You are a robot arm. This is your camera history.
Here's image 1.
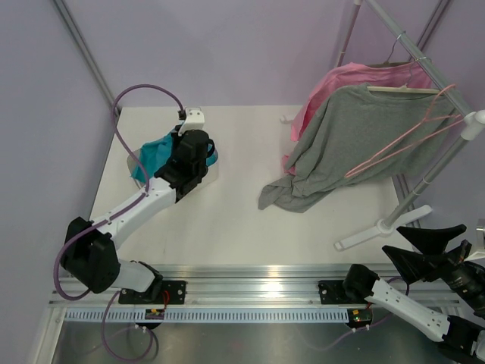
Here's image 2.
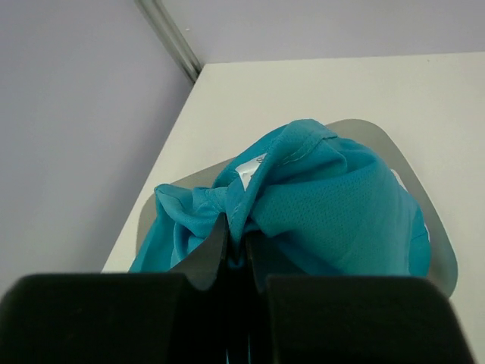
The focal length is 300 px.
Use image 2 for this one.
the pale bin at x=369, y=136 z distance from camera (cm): 31.3
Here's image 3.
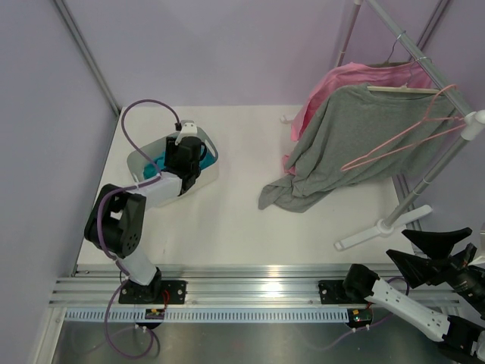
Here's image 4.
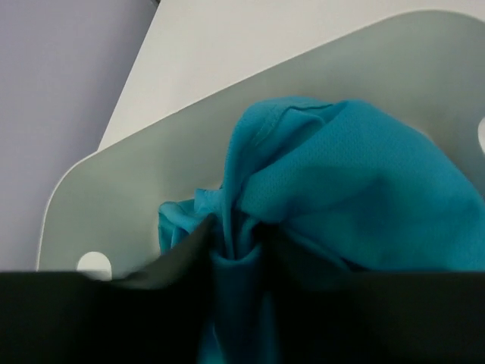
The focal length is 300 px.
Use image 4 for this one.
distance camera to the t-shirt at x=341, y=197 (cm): 12.0
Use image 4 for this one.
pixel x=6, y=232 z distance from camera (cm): 35.7
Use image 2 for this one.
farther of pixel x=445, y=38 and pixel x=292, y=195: pixel x=445, y=38
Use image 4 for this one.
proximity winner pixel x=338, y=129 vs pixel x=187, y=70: pixel x=338, y=129
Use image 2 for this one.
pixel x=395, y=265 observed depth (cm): 14.4
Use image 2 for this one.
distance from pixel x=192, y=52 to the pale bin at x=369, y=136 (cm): 46.0
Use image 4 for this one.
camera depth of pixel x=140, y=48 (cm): 47.1
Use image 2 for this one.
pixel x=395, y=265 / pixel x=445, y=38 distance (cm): 44.1
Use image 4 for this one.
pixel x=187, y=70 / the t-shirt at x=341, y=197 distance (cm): 32.4
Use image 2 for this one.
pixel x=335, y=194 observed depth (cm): 11.6
